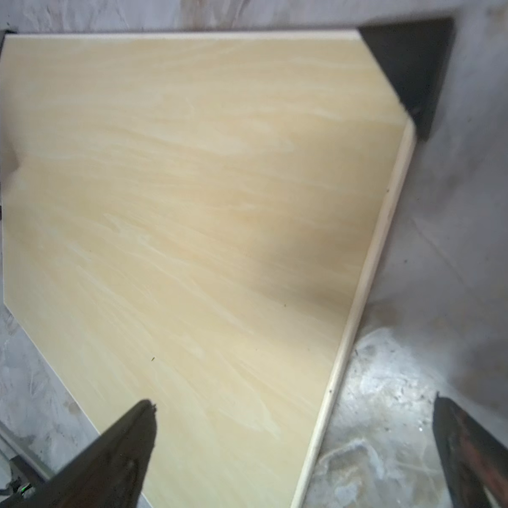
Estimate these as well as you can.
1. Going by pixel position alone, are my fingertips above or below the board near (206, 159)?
below
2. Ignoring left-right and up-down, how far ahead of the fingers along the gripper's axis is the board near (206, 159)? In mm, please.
101
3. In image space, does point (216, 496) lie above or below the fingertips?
below
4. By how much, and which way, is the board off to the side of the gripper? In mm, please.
51 to the left
